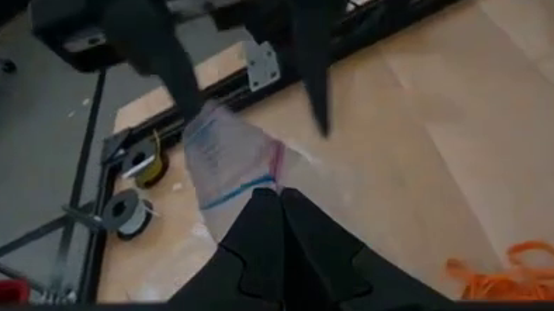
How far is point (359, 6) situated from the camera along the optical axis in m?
0.685

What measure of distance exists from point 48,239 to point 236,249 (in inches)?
90.16

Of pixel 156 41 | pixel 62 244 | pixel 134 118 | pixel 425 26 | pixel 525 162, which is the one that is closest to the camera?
pixel 156 41

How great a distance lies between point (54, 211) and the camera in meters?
2.203

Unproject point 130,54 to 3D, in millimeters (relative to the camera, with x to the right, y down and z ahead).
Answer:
(-72, -50, 217)

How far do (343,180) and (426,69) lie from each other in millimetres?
178

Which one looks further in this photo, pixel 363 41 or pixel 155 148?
pixel 155 148

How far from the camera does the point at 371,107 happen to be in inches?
22.79

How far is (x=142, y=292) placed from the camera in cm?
57.9

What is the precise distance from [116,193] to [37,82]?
3.207 m

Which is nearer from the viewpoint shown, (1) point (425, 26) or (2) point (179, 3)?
(2) point (179, 3)

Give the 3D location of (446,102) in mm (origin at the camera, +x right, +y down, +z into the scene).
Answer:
(191, -61, 528)

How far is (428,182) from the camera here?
0.480 metres

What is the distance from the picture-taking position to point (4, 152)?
2916mm

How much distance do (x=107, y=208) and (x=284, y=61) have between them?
0.344 metres

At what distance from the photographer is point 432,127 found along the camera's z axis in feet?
1.700

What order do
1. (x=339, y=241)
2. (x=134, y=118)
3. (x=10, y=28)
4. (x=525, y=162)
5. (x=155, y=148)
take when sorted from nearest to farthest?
(x=339, y=241)
(x=525, y=162)
(x=155, y=148)
(x=134, y=118)
(x=10, y=28)

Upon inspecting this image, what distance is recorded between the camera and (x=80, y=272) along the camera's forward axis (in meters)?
0.635

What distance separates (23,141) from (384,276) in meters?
3.295

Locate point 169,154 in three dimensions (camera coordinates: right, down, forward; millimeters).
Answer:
(-175, -3, 727)

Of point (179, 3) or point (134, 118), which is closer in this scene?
point (179, 3)

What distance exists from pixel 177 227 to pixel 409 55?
384mm

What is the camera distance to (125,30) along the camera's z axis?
0.665 feet
